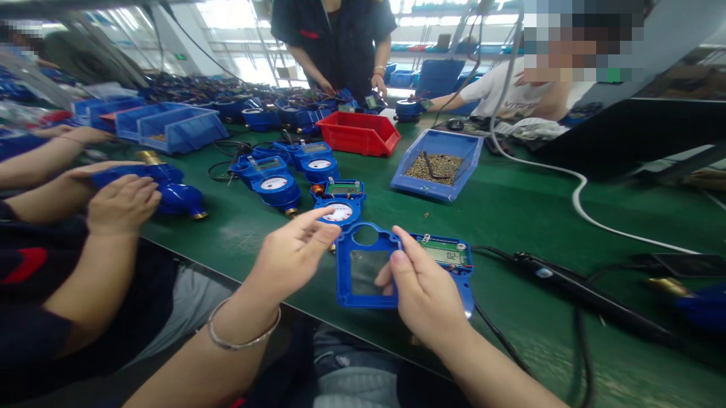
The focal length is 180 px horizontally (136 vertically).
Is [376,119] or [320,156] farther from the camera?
[376,119]

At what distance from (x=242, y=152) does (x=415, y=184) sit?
579 mm

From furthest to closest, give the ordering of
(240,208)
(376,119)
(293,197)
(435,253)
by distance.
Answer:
(376,119) → (240,208) → (293,197) → (435,253)

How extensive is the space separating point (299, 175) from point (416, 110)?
73.6 cm

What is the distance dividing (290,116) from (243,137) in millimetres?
331

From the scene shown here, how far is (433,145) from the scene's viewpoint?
56.4 cm

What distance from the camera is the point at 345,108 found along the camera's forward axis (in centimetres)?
72.6

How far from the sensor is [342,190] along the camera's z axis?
35.5cm

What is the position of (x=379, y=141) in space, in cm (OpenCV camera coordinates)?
(7.8, -26.2, 55.9)

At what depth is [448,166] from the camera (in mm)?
530

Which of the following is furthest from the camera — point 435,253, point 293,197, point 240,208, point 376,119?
point 376,119

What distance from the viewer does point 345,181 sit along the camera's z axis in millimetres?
360

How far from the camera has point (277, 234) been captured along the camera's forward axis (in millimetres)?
167

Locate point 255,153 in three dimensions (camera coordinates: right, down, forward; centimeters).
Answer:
(-30.7, -21.1, 55.7)

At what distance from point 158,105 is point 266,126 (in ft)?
1.548

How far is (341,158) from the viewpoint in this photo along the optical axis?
64.5 cm

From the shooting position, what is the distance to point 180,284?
0.458 meters

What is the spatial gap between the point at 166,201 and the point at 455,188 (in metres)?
0.633

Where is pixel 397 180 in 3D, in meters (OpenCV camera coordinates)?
(0.110, -0.081, 0.461)

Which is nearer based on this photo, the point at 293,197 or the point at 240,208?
the point at 293,197

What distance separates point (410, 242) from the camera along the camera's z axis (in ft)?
0.595

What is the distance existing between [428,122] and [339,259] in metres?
1.075

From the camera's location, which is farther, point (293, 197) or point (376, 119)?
point (376, 119)
